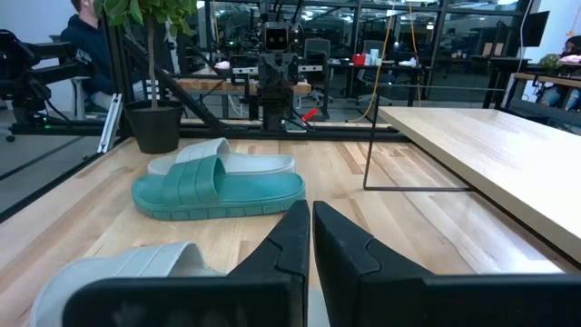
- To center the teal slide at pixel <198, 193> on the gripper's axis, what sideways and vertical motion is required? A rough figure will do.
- Left 139 mm, down 130 mm
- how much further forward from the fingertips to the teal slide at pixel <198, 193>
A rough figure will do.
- Approximately 273 mm
